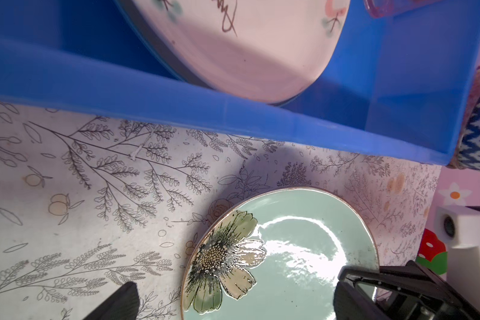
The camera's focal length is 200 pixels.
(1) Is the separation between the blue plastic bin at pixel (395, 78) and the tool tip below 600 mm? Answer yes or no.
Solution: Yes
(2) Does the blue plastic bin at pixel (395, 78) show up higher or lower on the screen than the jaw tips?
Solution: Higher
